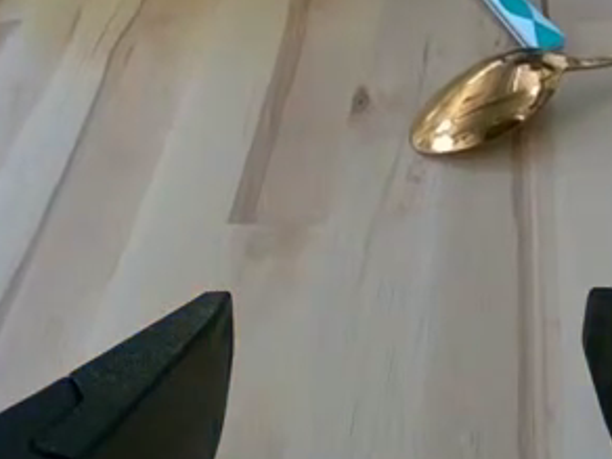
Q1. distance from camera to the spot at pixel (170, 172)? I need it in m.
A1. 0.312 m.

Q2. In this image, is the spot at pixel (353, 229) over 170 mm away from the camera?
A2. Yep.

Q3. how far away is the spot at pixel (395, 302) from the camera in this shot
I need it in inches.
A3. 9.6 in.

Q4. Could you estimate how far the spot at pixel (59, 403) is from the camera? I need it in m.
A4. 0.071 m.

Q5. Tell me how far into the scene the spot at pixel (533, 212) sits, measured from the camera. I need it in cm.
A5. 24.9 cm.

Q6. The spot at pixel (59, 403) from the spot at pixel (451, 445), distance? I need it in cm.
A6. 16.5 cm.

